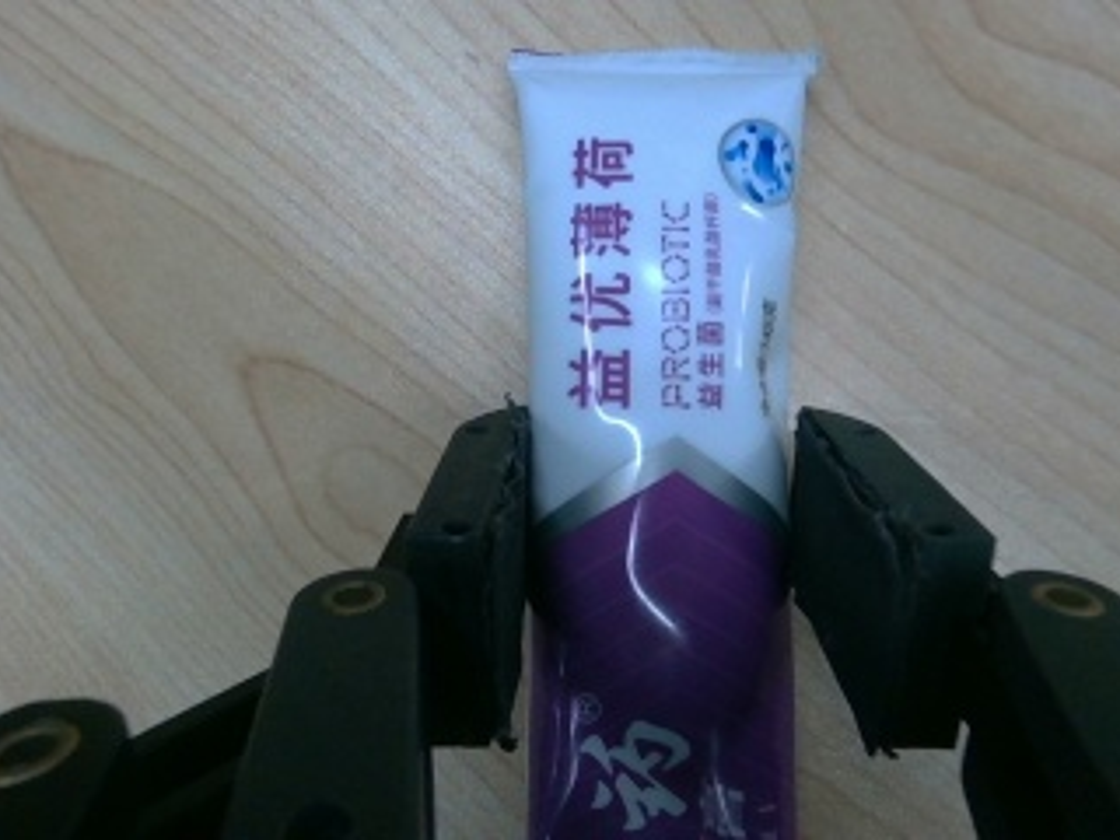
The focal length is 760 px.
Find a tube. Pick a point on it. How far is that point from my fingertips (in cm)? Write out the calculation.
Where the fingertips would meet: at (657, 464), depth: about 11.2 cm
Tube: at (663, 131), depth: about 10.6 cm
Forward = object depth - fingertip depth = 10.6 - 11.2 = -0.6 cm
Right of the fingertips: about 0.0 cm
Down from the fingertips: about -4.7 cm
Distance = sqrt(forward^2 + right^2 + down^2) = sqrt((-0.6)^2 + 0.0^2 + (-4.7)^2) = 4.7 cm
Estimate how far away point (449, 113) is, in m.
0.123
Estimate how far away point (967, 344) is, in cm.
11.7
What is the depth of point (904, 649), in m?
0.069
